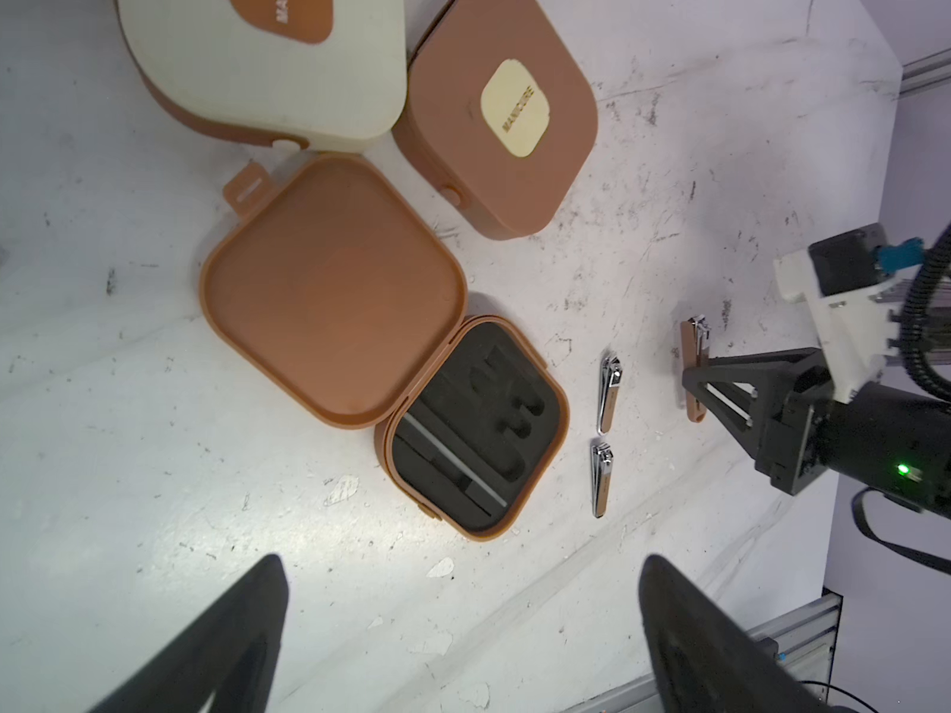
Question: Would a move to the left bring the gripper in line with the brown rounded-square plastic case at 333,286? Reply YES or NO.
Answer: YES

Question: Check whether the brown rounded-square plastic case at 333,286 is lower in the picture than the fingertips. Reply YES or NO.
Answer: NO

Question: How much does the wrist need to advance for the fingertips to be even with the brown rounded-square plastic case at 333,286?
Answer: 13.0 centimeters

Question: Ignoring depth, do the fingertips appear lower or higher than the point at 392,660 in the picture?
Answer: higher

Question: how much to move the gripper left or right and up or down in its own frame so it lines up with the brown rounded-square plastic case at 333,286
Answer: left by 6.8 centimeters, then up by 2.5 centimeters

